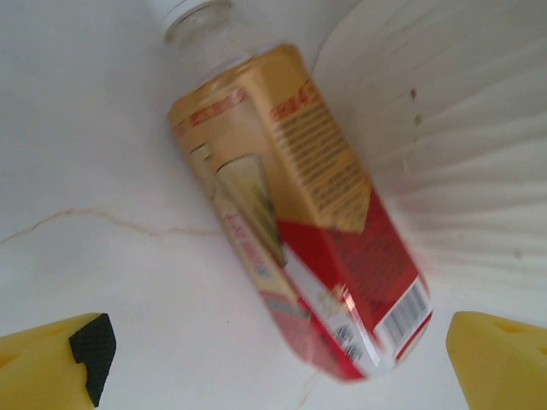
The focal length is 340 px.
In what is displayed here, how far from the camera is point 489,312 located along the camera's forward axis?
0.18 meters

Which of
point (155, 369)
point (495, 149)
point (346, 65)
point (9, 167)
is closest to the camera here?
point (495, 149)

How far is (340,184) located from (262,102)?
0.04 metres

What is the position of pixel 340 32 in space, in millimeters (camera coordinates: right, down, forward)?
(40, -103, 201)

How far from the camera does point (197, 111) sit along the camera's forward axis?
0.12 metres

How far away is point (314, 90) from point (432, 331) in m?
0.21

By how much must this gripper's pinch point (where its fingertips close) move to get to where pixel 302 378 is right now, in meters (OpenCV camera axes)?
(0.014, 0.064, 0.096)

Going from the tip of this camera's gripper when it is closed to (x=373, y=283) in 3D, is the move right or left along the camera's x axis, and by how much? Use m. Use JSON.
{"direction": "right", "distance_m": 0.039}

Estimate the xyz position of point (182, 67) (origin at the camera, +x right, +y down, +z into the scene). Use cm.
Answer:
(-4.6, -6.9, 16.8)

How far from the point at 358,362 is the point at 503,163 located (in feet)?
0.30

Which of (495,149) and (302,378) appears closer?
(495,149)

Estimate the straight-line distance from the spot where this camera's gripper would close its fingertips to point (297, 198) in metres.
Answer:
0.05

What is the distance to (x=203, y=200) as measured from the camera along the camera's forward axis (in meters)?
0.17

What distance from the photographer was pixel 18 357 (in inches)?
2.68

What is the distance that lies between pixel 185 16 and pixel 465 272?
16.0cm

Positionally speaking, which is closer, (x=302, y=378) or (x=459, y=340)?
(x=459, y=340)

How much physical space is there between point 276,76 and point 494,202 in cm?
8.9

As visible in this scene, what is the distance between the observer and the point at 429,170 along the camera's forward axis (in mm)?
133

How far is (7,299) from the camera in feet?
0.41

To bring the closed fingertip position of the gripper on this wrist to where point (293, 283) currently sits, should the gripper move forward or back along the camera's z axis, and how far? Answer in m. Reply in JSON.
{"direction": "forward", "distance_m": 0.037}

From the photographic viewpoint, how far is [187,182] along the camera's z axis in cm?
16.5

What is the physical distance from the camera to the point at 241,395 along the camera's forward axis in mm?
170

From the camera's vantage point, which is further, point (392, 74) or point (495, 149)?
point (392, 74)

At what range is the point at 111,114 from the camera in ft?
0.49

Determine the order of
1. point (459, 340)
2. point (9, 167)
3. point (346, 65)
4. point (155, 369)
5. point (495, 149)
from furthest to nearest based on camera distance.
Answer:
point (346, 65) → point (155, 369) → point (9, 167) → point (495, 149) → point (459, 340)

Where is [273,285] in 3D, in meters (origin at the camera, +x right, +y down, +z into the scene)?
(0.000, 0.034, 0.142)

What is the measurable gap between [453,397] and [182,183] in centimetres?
25.9
